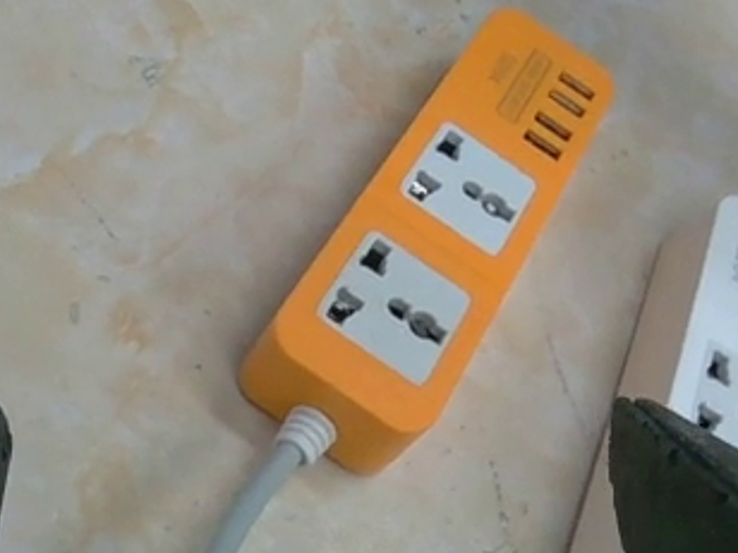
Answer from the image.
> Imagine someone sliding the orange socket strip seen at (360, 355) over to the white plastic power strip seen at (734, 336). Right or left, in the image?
right
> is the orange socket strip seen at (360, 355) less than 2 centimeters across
no
